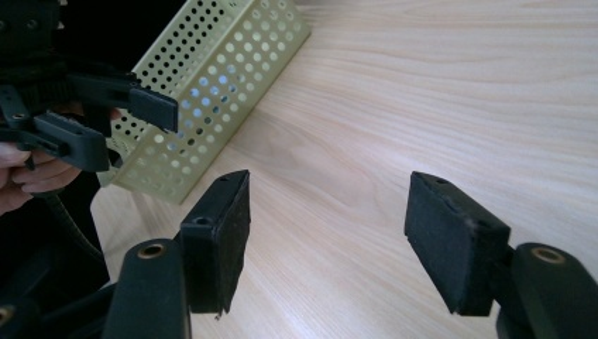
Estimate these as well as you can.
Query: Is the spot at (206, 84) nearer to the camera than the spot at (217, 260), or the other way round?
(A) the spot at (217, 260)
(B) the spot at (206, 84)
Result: A
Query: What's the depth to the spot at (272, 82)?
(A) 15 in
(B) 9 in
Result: A
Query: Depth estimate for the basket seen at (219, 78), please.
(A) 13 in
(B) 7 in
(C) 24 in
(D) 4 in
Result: A
